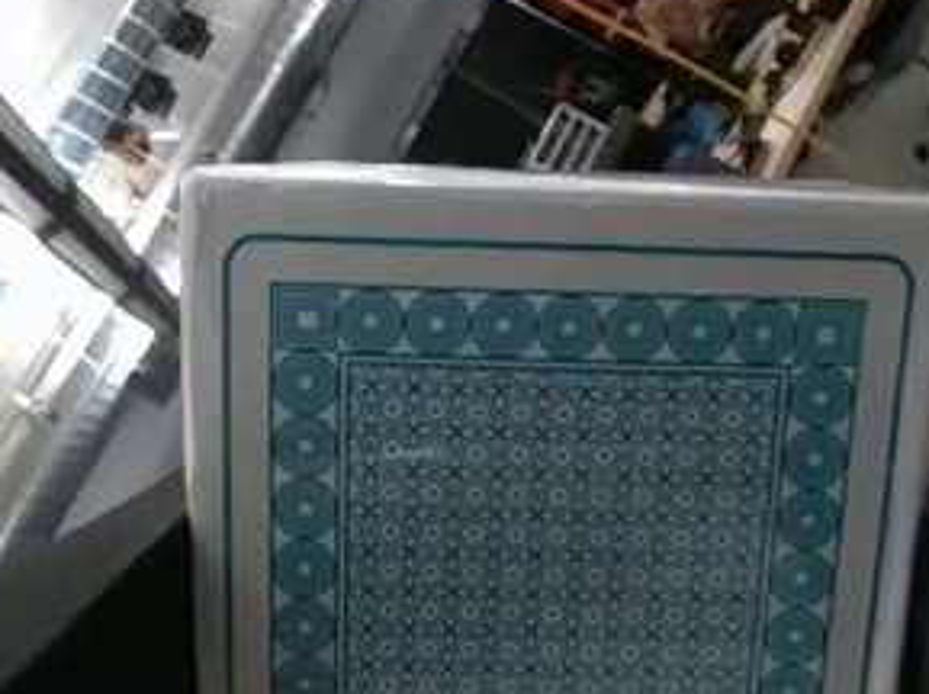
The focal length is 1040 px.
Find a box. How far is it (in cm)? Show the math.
Position in the image: (570, 390)
Edges: (194, 534), (911, 534)
Apparent size = 911 - 194 = 717 px
Real size ≈ 6.2 cm
Distance from the camera = focal length × real size / apparent size = 1040 × 6.2 / 717 = 9.0 cm
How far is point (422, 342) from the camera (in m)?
0.087
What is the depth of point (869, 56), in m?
2.897
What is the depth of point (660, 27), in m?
3.137
